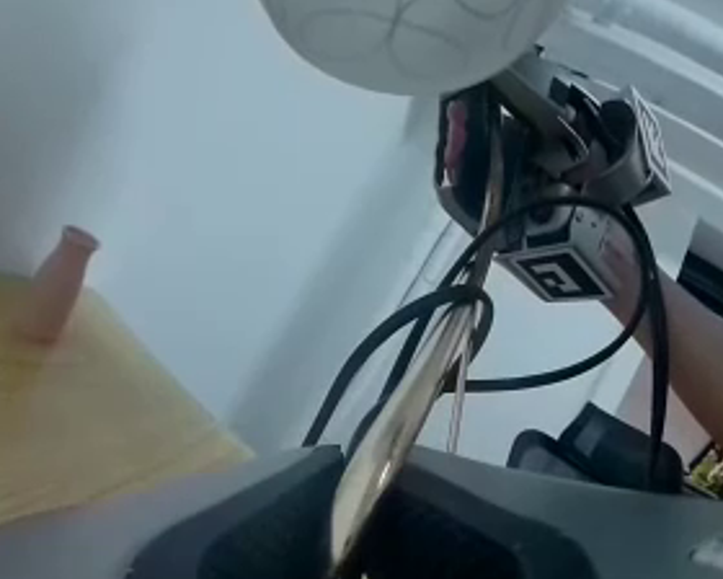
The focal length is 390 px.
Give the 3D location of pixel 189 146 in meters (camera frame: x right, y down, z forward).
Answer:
(-0.276, -0.226, 0.558)

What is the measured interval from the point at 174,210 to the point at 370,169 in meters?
0.844

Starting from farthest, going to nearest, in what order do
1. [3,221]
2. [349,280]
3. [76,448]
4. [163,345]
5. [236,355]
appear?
[349,280], [236,355], [163,345], [3,221], [76,448]

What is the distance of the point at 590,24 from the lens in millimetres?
992

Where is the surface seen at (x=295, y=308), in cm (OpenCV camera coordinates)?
(-22.7, 7.0, 134.4)

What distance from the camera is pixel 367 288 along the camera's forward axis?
124.5cm

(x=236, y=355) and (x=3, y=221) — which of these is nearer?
(x=3, y=221)

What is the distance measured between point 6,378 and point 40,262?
21.1 centimetres

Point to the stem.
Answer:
[386,471]

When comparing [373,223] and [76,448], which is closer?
[76,448]

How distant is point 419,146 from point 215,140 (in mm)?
914

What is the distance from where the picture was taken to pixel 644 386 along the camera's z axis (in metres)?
1.218

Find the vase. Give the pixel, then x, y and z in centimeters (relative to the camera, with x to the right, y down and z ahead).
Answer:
(55,280), at (-32.0, 0.0, 34.2)

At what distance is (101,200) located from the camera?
46.6 cm

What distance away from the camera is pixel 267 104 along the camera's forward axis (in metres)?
0.666

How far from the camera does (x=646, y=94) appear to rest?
41.13 inches

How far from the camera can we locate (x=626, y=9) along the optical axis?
810 millimetres

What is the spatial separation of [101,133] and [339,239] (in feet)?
3.191

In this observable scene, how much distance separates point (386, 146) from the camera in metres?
1.320
